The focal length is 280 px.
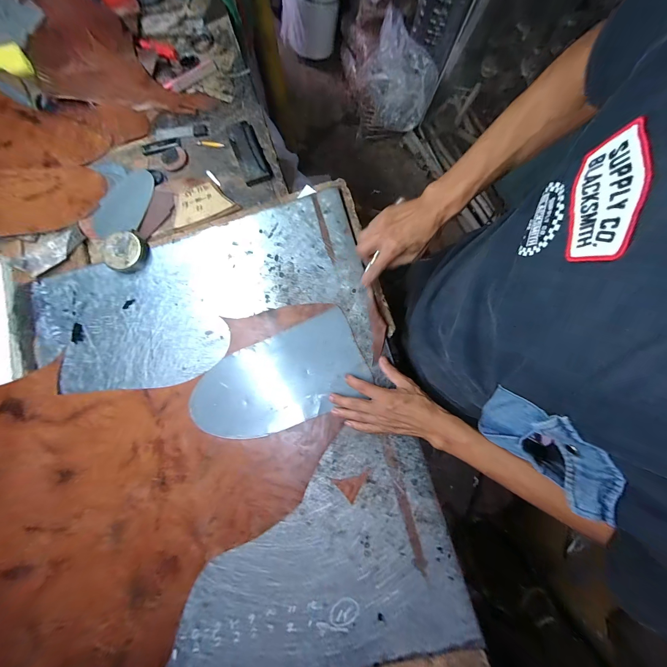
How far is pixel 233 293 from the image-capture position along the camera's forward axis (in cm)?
52.9

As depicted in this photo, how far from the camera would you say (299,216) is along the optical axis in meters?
0.53

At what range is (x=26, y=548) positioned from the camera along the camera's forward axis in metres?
0.46

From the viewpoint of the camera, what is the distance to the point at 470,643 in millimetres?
404

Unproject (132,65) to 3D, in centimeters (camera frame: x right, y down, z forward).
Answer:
(-45.4, -60.4, 64.1)

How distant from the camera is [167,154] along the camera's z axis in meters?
0.61

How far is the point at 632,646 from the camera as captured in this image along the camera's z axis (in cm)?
83.3

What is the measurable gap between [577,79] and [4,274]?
0.93 meters

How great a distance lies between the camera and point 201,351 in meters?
0.52

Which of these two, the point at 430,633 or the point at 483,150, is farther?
the point at 430,633

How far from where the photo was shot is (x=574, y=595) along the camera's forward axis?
95.8 cm

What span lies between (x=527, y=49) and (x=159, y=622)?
2.09m

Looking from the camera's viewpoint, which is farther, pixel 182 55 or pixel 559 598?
pixel 559 598

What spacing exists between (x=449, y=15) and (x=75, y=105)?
147.4 centimetres

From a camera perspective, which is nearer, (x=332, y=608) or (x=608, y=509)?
(x=608, y=509)

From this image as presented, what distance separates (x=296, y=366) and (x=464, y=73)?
1716 millimetres

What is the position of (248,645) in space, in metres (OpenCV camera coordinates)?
(-0.124, 0.457, 0.416)

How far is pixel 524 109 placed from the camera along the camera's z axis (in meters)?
0.32

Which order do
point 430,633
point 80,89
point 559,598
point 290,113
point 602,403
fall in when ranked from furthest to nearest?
1. point 290,113
2. point 559,598
3. point 80,89
4. point 430,633
5. point 602,403

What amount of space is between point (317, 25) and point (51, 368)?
6.732ft

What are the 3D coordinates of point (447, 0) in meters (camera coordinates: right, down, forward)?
(0.464, -1.357, 1.159)

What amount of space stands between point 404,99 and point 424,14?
30.2cm

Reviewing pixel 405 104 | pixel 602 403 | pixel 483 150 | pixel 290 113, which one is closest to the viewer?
pixel 602 403
